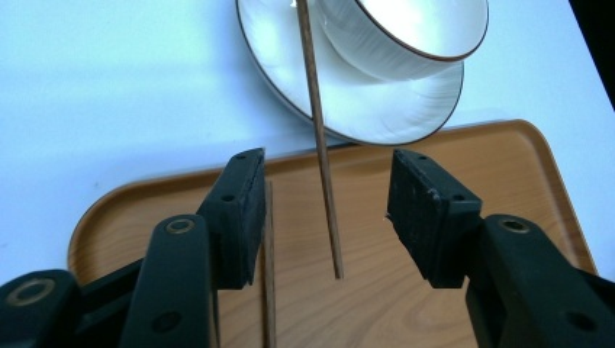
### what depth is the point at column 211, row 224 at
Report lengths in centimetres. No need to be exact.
8cm.

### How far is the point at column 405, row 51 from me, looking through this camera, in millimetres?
168mm.

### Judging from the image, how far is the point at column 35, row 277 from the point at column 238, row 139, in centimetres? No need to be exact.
14cm.

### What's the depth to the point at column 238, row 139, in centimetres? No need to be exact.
20cm.

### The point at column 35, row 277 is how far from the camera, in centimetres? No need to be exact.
6cm.

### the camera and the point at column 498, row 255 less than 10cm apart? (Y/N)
Y.

